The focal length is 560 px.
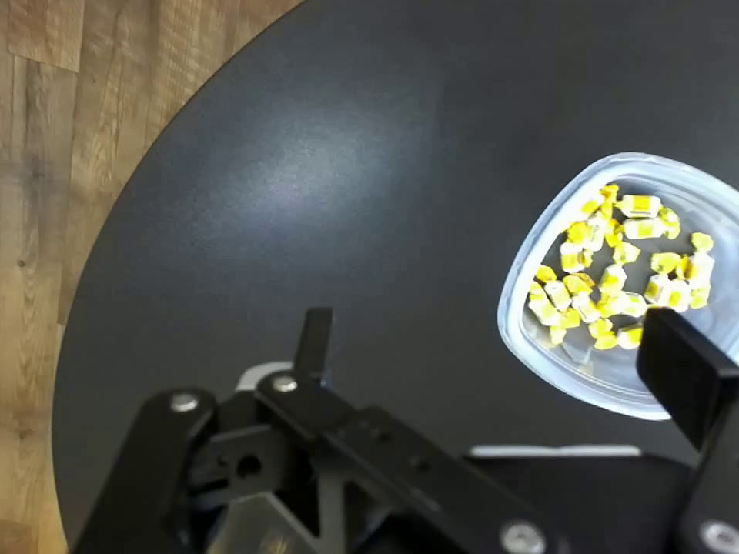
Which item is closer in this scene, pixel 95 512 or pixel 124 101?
pixel 95 512

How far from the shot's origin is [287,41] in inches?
16.74

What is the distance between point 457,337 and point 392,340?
5.5 cm

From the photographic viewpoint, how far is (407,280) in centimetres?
46.3

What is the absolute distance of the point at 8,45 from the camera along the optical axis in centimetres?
129.2

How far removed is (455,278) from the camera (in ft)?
1.504

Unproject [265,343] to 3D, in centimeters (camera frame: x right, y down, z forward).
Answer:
(-8.9, 5.8, 49.1)

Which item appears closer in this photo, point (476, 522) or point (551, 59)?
point (476, 522)

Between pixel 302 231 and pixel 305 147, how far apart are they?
67 millimetres

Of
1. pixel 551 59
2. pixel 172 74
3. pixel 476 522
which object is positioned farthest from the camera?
pixel 172 74

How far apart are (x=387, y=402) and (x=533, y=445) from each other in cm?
13.4

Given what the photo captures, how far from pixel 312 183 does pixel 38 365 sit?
140.5 centimetres

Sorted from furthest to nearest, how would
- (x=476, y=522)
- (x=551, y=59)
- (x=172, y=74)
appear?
(x=172, y=74)
(x=551, y=59)
(x=476, y=522)

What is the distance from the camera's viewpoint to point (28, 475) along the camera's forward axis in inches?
64.49

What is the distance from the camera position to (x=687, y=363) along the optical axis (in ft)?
0.444

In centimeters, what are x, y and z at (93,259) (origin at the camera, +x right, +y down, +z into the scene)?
(-23.4, -1.5, 48.6)

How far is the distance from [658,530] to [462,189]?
0.375 metres

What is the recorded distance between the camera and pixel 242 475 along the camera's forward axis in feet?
0.375

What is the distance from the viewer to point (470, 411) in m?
0.489

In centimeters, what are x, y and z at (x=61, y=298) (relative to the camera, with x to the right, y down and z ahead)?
(-79.0, 5.6, 147.1)

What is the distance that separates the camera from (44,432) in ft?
5.248

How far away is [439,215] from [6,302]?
4.712ft
